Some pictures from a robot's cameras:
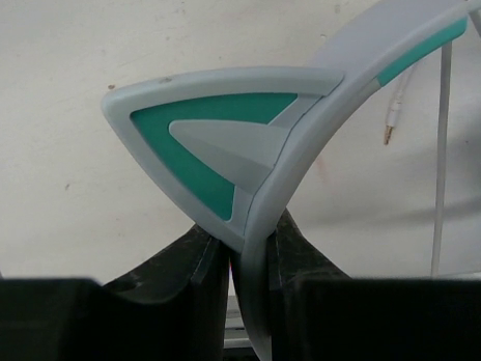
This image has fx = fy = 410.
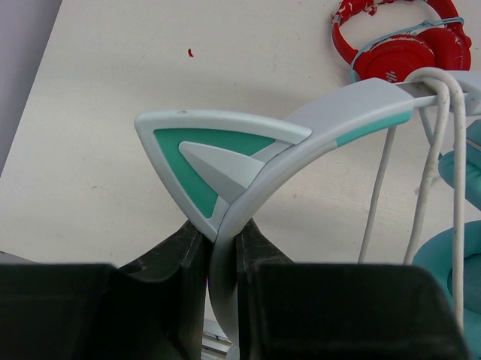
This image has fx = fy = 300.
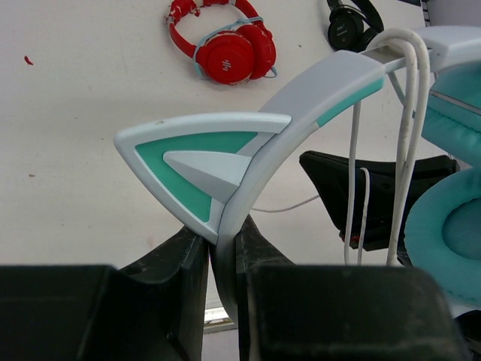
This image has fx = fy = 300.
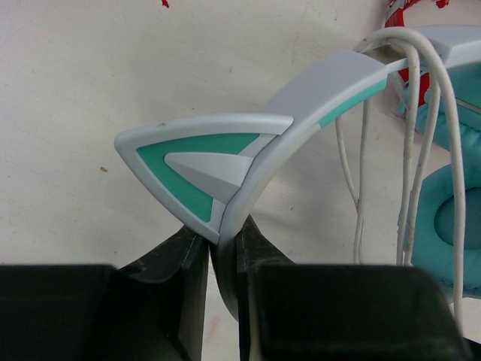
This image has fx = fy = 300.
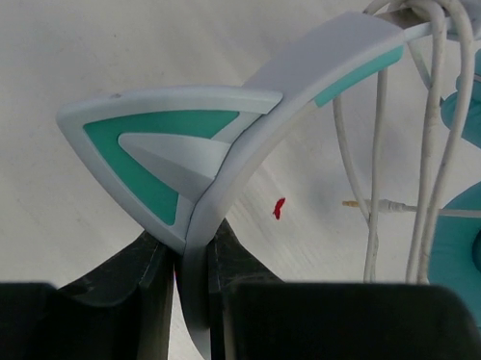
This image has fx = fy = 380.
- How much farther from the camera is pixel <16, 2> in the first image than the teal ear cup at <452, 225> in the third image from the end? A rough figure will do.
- 20 cm
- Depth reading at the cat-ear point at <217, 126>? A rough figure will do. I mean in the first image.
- 9 cm
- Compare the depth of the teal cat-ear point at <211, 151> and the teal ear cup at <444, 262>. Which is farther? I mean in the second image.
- the teal ear cup
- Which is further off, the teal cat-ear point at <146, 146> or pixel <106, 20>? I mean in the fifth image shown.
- pixel <106, 20>
